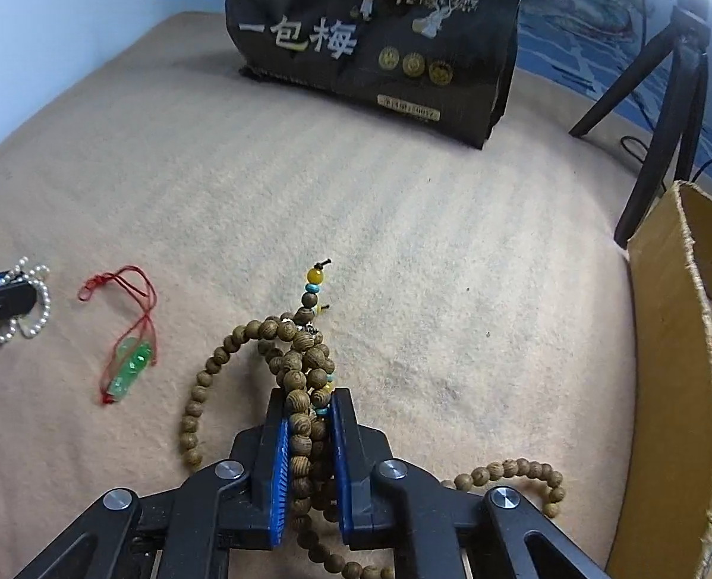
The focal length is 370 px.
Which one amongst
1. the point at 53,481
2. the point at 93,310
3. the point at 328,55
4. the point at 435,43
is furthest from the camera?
the point at 328,55

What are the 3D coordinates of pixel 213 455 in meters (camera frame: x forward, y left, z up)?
(0.117, 0.051, -0.061)

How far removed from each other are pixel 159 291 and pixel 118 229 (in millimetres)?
60

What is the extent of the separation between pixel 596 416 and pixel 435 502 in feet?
0.374

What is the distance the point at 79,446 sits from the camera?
112 mm

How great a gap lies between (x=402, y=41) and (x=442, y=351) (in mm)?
197

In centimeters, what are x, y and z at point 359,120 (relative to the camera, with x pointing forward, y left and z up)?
(24.1, -0.5, 11.9)

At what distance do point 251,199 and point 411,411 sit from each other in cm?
13.7

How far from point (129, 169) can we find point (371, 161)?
6.45 inches

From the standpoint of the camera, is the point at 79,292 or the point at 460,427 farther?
the point at 79,292

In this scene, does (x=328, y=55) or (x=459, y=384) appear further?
(x=328, y=55)

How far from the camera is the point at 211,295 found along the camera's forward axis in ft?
0.512

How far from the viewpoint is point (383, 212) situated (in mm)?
189

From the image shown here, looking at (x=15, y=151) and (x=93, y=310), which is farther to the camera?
(x=15, y=151)

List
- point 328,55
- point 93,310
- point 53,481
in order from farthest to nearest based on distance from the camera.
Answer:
point 328,55 → point 93,310 → point 53,481

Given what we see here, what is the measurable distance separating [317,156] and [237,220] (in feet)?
0.223

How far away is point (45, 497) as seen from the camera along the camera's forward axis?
9.5 centimetres

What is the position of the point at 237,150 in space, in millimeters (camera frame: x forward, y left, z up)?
(217, 75, 91)

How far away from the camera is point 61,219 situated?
0.596 feet

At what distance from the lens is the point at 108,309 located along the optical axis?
0.487 feet

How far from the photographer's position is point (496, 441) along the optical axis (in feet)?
0.416

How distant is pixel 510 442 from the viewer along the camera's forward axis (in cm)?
12.6

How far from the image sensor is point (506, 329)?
15.5cm
